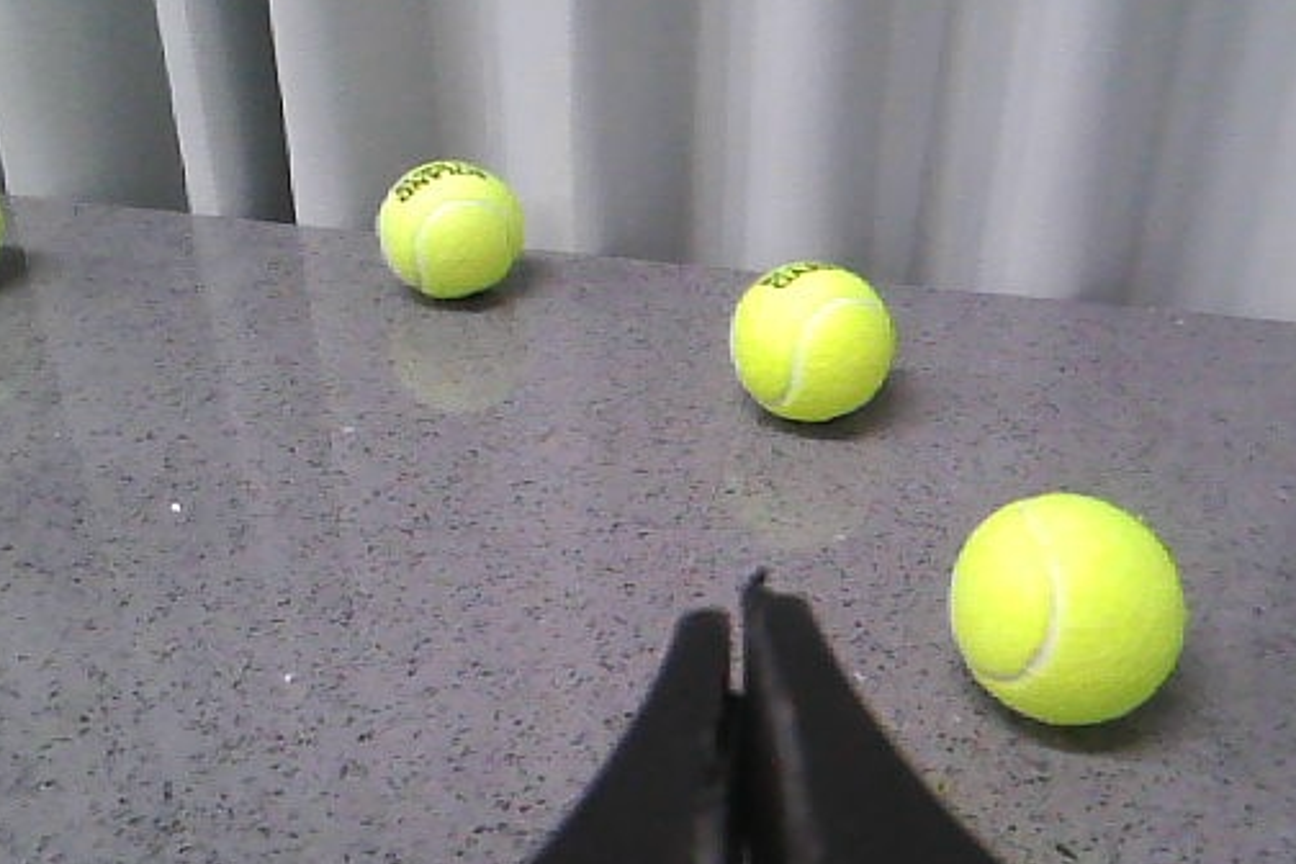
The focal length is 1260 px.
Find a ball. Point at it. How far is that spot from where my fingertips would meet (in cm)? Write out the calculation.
Where the fingertips would meet: pixel (754, 698), depth ≈ 11.7 cm
Ball: pixel (1065, 605), depth ≈ 35.0 cm
Ahead = object depth - fingertip depth = 35.0 - 11.7 = 23.3 cm
Right of the fingertips ≈ 9.2 cm
Down from the fingertips ≈ 3.8 cm
Total distance = √(ahead² + right² + down²) = √(23.3² + 9.2² + 3.8²) = 25.3 cm
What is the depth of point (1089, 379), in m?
0.581
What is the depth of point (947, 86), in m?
0.655
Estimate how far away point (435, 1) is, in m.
0.676
